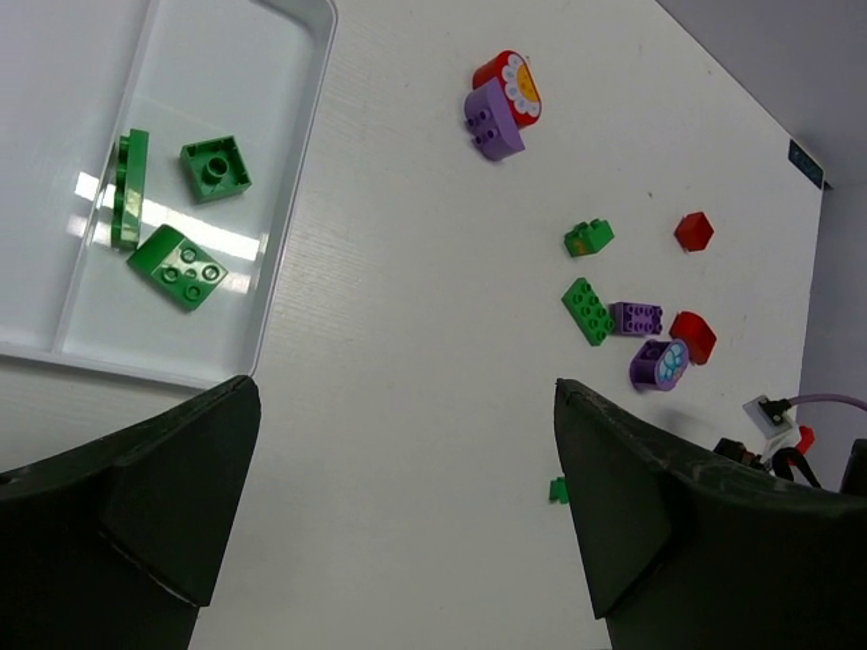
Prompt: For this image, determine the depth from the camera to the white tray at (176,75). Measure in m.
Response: 0.335 metres

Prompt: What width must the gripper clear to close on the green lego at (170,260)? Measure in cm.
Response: 4.7 centimetres

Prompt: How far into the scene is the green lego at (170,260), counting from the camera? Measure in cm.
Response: 31.7 centimetres

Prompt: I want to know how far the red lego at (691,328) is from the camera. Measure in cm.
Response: 59.2 centimetres

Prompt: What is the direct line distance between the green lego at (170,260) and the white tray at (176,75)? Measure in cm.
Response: 12.2 centimetres

